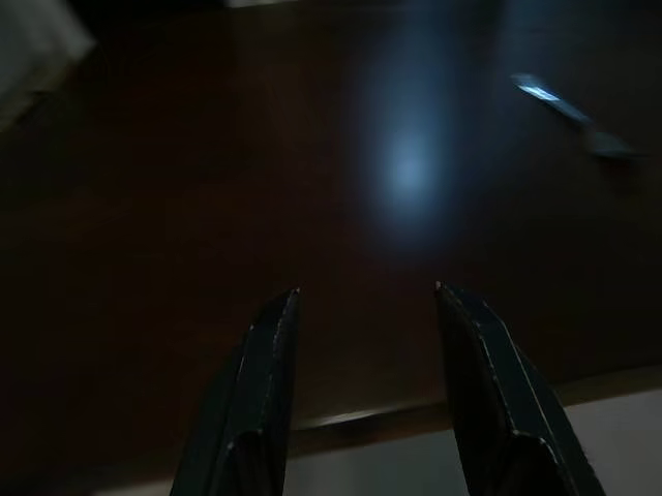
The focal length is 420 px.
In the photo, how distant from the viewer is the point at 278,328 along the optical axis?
0.285 feet

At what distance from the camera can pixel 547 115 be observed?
1.201 ft

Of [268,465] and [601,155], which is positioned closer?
[268,465]

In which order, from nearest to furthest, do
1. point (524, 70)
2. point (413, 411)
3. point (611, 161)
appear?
point (413, 411) → point (611, 161) → point (524, 70)

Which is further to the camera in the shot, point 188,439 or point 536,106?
point 536,106

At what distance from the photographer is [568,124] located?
351 mm

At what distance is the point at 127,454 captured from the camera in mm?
186

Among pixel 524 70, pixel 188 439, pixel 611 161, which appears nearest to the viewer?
pixel 188 439

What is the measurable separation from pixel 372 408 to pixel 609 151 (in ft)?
0.891

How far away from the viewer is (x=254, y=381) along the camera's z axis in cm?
7.4

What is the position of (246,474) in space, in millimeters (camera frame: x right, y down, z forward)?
(-14, 36, 67)

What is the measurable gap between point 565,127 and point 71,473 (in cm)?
40.3

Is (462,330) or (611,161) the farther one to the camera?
(611,161)

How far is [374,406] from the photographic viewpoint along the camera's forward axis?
189 millimetres

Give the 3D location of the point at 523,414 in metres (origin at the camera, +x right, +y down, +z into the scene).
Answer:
(0.030, 0.027, 0.067)

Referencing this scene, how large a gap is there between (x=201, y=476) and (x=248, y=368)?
0.78 inches

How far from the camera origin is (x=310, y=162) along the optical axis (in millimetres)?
343

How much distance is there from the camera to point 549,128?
0.350m

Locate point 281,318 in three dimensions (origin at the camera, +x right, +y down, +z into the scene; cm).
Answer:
(-1.1, 1.5, 9.0)

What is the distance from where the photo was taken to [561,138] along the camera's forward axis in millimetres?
336

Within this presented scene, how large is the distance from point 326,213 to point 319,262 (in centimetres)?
4.8
